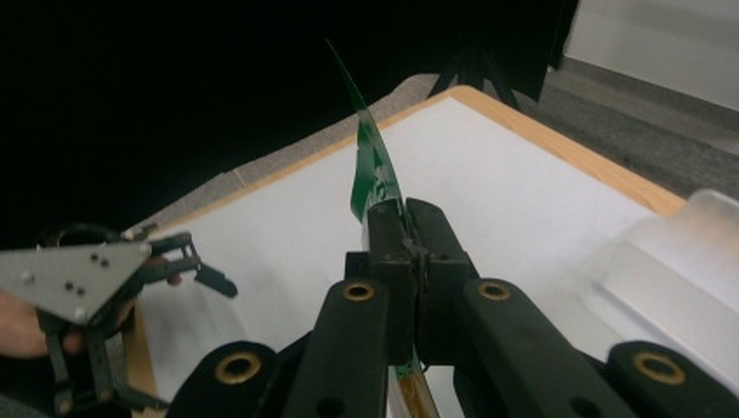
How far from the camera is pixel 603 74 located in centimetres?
166.7

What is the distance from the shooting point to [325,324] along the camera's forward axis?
0.062m

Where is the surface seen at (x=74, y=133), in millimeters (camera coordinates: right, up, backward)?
(-799, 204, -1019)

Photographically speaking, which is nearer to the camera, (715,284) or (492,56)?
(715,284)

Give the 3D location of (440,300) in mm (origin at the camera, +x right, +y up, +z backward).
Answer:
(15, -19, -79)

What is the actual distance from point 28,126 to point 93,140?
0.447 ft

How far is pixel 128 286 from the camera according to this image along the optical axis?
0.279 metres

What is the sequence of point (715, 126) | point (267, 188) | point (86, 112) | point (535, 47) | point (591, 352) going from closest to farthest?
point (591, 352), point (267, 188), point (86, 112), point (535, 47), point (715, 126)

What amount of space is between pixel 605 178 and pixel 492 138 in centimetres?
14.6

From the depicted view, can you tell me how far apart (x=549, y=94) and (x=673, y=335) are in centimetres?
160.8

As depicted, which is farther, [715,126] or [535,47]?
[715,126]

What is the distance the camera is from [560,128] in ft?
5.017

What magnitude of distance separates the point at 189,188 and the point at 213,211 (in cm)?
96.7

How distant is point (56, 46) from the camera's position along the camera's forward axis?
2.922ft

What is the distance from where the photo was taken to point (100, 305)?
0.246m

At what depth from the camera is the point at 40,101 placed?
0.937m

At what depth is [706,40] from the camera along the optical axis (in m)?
1.321

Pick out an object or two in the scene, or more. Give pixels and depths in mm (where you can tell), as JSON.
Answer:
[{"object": "box", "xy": [663, 270], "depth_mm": 295}, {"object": "pouch", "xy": [370, 161]}]
